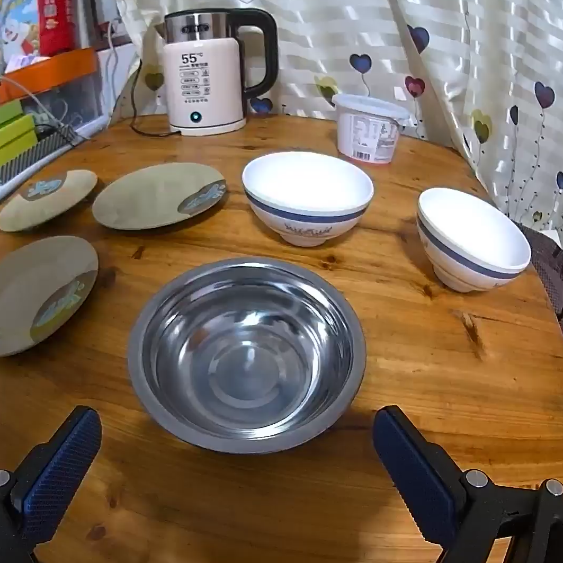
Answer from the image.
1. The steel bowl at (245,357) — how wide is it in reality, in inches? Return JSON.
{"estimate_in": 5.0}
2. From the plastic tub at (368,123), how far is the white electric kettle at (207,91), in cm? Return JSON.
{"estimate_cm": 26.7}
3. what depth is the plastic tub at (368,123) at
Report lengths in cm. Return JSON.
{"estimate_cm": 35.6}
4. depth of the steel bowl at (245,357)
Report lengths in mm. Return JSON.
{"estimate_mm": 206}
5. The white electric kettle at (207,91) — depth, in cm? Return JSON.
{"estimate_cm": 44.6}
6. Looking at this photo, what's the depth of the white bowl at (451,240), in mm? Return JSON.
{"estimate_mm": 192}
